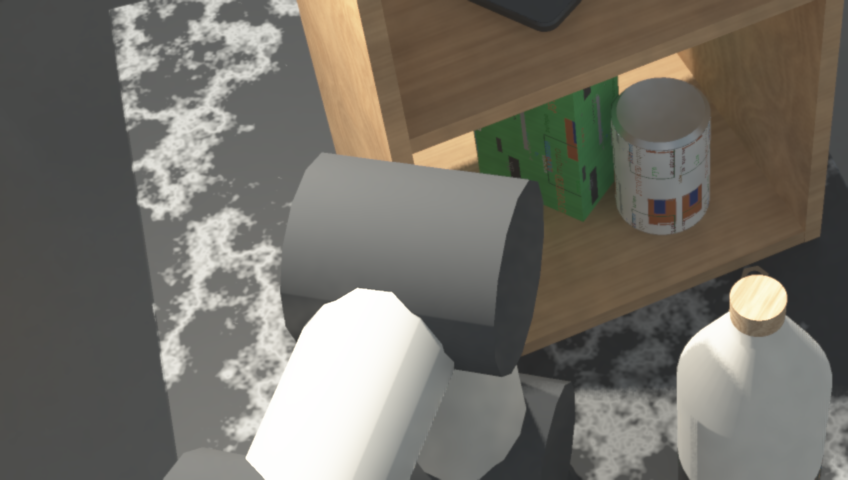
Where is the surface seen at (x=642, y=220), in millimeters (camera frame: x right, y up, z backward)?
(171, 15, -1269)

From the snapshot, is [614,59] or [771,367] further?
[614,59]

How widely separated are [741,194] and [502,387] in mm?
424

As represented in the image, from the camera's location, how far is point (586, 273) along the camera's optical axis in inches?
49.90

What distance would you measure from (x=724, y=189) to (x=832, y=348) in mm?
164

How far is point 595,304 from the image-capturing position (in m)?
1.248

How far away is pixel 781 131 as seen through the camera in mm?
1234

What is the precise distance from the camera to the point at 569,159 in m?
1.244

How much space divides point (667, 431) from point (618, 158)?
21.1 cm

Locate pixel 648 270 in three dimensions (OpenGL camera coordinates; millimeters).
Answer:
(175, -24, -1262)

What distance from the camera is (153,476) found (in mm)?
2271

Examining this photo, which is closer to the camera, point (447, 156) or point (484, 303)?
point (484, 303)

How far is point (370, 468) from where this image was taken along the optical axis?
80.3 cm

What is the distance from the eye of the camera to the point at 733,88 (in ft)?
4.260

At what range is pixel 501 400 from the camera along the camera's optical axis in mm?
956

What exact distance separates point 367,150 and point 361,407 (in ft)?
1.156

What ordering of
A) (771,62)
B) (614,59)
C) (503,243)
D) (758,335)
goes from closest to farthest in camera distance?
(503,243) < (758,335) < (614,59) < (771,62)
